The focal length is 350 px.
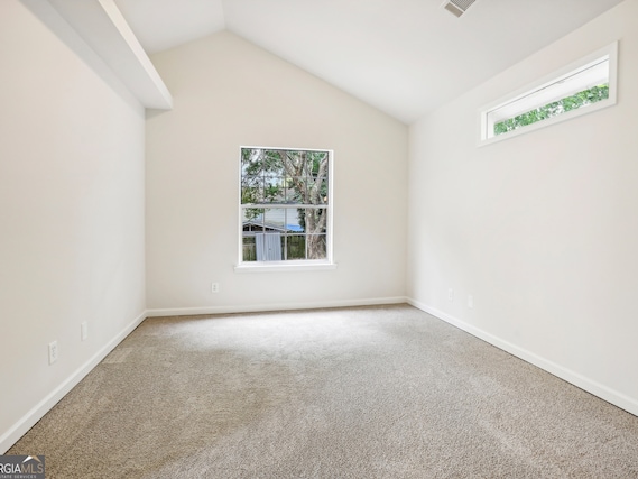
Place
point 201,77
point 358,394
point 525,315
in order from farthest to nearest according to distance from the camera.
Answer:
point 201,77
point 525,315
point 358,394

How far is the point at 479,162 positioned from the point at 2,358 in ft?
12.3

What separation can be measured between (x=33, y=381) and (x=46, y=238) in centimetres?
80

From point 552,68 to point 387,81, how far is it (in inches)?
69.0

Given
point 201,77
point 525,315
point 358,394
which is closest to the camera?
point 358,394

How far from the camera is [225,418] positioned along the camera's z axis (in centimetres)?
200

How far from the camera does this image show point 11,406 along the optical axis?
71.8 inches

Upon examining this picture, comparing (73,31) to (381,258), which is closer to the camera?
(73,31)

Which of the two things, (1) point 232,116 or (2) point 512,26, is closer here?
(2) point 512,26

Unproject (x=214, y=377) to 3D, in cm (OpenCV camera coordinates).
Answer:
(-74, 98, 256)

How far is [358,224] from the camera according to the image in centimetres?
471

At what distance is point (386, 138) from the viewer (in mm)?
4773

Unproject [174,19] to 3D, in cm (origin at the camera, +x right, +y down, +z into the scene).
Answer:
(-144, -220, 360)

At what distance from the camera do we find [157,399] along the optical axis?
2.23m

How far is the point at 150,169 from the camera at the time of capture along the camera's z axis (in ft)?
13.6

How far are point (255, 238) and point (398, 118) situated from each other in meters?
2.49

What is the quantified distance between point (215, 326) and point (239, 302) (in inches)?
25.8

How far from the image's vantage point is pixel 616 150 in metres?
2.13

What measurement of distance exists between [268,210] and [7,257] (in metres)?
2.97

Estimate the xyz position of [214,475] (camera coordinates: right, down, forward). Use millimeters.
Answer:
(-446, 1013, 1541)

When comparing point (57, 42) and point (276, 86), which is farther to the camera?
point (276, 86)

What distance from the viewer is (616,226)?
213 cm

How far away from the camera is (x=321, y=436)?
71.3 inches
